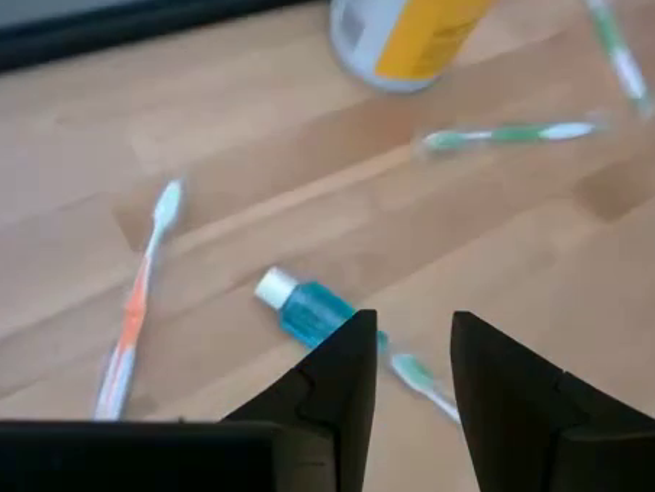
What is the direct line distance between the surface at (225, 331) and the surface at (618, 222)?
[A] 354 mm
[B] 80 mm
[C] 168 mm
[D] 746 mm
[A]

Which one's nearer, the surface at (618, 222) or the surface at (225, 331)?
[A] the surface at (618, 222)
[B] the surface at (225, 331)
[B]

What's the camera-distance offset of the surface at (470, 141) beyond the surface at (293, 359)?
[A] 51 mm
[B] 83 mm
[B]

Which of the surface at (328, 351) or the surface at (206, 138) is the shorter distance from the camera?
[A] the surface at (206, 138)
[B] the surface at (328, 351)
[B]

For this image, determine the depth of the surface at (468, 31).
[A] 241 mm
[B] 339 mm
[B]

